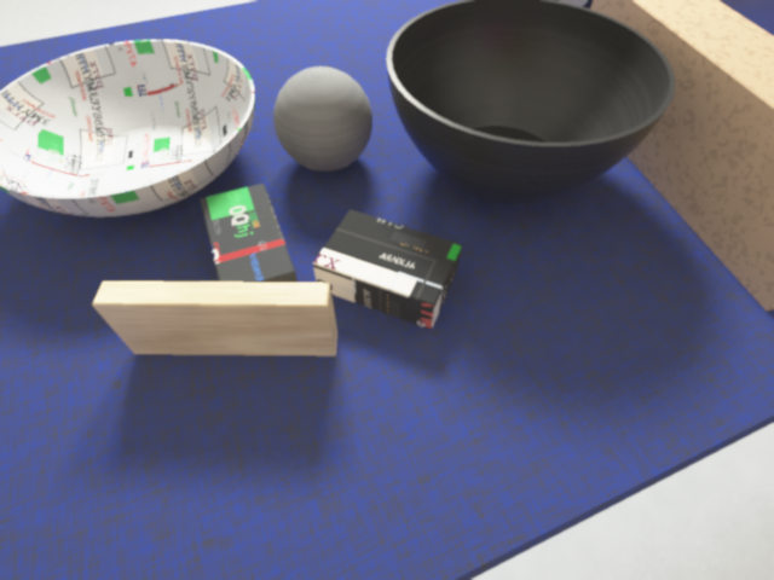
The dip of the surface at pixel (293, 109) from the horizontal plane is 49 degrees.
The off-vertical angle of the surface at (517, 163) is 11 degrees.
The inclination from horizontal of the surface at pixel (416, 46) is 77 degrees.
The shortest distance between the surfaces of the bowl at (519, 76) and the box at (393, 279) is 4 centimeters.
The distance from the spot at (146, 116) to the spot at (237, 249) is 19 centimeters.
